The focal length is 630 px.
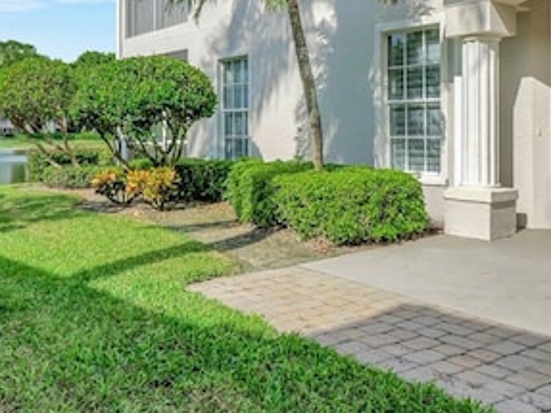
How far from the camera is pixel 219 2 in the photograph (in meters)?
13.7

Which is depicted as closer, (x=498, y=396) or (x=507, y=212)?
(x=498, y=396)

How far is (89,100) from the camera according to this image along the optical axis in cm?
1150

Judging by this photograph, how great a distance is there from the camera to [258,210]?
9.83 metres

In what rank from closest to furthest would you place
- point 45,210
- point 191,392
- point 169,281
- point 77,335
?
point 191,392, point 77,335, point 169,281, point 45,210

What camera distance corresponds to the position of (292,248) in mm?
8304

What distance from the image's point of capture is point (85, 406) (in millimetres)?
3628

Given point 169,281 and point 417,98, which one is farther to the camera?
point 417,98

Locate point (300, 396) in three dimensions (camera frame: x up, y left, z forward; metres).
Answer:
(-1.09, -0.13, 3.84)

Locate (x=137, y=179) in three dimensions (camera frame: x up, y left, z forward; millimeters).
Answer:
(517, 2629, 11708)

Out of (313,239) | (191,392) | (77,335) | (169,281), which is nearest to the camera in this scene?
(191,392)

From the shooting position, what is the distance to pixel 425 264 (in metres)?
7.32

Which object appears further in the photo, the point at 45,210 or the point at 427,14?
the point at 45,210

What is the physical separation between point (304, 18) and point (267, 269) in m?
6.21

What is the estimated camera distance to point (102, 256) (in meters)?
7.45

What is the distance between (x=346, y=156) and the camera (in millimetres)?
11029

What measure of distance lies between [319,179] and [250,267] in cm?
192

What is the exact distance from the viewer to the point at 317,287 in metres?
6.43

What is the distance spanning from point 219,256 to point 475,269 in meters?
2.86

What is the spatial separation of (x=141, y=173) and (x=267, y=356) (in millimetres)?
7918

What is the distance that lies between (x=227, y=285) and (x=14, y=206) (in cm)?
717

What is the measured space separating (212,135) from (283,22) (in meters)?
3.59

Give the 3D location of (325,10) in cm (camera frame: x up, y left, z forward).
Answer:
(355, -89, 1114)
